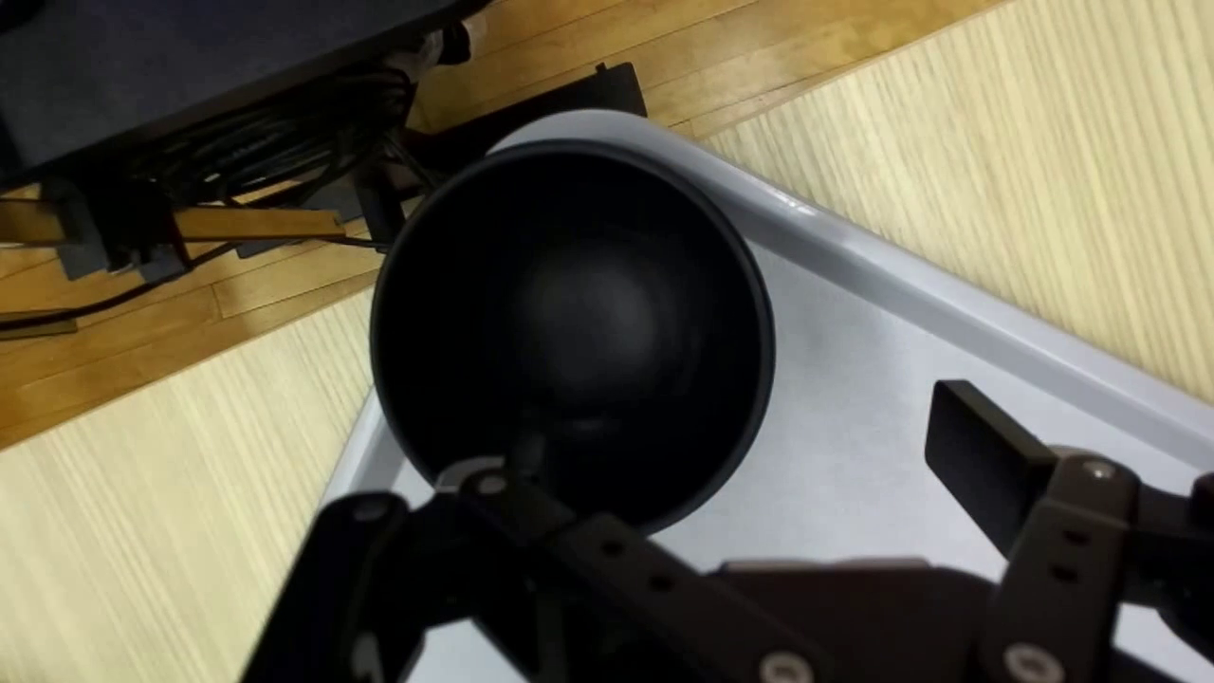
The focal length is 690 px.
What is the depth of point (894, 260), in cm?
23.3
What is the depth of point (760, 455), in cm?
26.6
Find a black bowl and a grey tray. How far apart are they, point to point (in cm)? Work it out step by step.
Black bowl: at (575, 347), depth ≈ 25.7 cm
Grey tray: at (832, 494), depth ≈ 26.4 cm
Offset across the image ≈ 11.3 cm
Depth offset = 26.4 − 25.7 = 0.7 cm
Straight-line distance = √(offset across the image² + depth offset²) = √(11.3² + 0.7²) = 11.3 cm
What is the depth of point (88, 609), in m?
0.32
